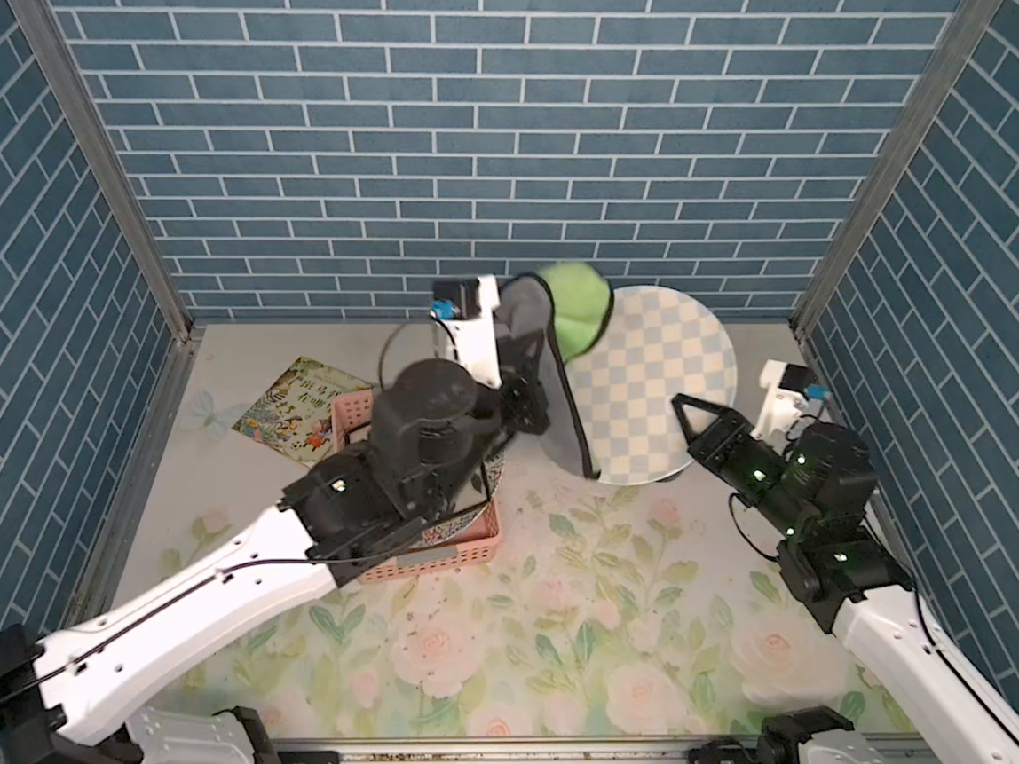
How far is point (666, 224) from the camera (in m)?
1.103
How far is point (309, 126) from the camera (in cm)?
96.8
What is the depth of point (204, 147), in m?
0.995
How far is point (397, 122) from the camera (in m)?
0.959
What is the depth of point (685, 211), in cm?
109.4
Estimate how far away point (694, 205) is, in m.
1.075
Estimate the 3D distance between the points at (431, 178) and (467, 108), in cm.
12.8
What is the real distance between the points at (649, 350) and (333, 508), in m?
0.477
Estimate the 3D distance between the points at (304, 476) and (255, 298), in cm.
83.0
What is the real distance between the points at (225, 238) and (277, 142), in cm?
22.2
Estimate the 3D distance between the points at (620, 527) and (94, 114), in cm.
97.1
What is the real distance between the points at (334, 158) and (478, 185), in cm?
22.8
